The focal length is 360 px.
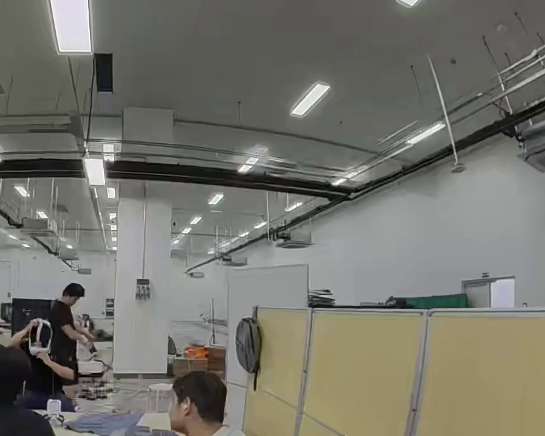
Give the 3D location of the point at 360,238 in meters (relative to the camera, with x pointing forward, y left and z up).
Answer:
(8.834, -2.163, -0.442)

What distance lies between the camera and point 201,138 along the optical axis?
7.430m

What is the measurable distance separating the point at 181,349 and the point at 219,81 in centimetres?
514.1

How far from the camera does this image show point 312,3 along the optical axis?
4568mm

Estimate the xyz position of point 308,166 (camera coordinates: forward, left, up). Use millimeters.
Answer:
(7344, -757, 1035)

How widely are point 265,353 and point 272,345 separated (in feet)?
0.465

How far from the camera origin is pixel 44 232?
250.26 inches

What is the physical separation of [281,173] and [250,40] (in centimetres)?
282.5

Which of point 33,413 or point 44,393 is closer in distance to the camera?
point 33,413

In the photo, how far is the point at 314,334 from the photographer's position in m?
2.223

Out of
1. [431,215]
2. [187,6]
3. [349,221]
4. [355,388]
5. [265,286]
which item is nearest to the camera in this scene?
[355,388]

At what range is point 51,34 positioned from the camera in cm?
422.0

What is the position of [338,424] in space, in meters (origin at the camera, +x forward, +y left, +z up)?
(1.757, -0.425, -1.074)

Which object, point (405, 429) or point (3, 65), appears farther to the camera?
point (3, 65)

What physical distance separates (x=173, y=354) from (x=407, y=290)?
16.749 feet

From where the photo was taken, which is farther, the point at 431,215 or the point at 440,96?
the point at 431,215

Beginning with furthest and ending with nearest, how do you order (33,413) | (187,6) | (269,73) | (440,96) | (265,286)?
(269,73) > (440,96) > (187,6) > (265,286) > (33,413)

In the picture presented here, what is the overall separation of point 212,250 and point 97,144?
331.6 cm

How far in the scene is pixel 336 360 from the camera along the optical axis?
1.954m

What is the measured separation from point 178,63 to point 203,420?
5695 millimetres

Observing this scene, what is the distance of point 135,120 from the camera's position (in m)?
6.557

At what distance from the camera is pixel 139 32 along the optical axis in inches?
186.79

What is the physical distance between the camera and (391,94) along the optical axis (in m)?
6.746
